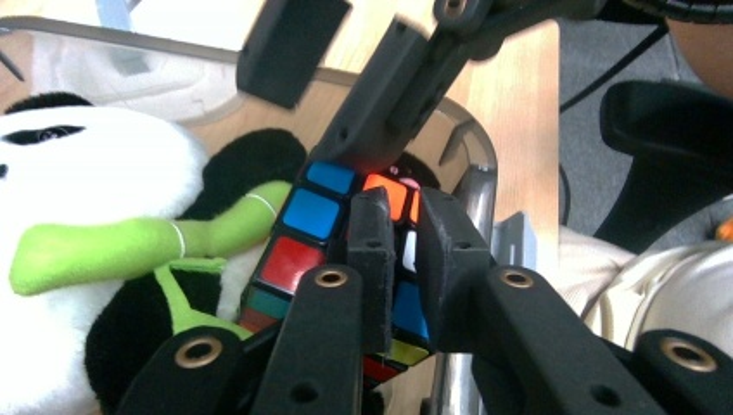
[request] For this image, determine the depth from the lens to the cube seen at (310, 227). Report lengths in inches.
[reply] 3.8 inches
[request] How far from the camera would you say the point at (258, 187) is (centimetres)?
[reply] 15.7 centimetres
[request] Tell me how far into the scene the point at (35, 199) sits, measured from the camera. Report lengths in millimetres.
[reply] 124 millimetres
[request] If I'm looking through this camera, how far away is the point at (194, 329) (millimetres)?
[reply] 62 millimetres
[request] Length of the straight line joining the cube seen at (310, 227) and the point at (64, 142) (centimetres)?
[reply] 11.5 centimetres
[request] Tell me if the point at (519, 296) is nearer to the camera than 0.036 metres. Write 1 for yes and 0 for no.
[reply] 0
